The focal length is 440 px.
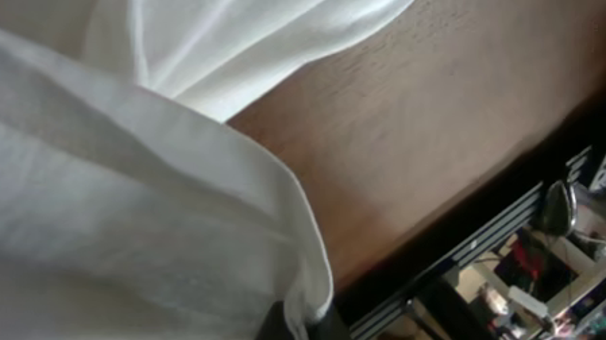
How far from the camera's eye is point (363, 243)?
10.14 inches

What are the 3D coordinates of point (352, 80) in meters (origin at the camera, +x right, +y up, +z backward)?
(0.018, 0.033, -0.159)

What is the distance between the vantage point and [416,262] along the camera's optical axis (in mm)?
299

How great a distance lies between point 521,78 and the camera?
225mm

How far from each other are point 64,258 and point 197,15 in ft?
0.27

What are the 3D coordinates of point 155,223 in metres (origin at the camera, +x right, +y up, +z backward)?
(-0.045, -0.016, -0.133)

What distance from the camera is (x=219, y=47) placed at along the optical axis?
0.391 feet

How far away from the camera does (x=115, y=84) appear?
108 mm

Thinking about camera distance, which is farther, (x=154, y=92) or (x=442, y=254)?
(x=442, y=254)

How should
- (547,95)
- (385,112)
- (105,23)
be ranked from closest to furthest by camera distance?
1. (105,23)
2. (385,112)
3. (547,95)

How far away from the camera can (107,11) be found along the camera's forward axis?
100 millimetres

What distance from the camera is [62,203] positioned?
0.397 ft

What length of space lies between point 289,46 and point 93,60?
5.4 cm

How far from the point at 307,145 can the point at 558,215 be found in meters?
0.25

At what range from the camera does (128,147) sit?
0.394 feet

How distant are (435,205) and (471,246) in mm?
58

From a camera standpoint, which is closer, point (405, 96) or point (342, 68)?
point (342, 68)

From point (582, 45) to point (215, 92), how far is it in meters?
0.21

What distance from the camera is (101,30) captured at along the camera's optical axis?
0.10m

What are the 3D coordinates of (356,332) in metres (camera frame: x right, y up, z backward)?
(0.038, -0.113, -0.304)

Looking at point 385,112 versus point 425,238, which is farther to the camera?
point 425,238

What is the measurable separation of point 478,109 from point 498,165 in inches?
3.20

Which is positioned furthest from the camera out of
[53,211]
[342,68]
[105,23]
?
[342,68]
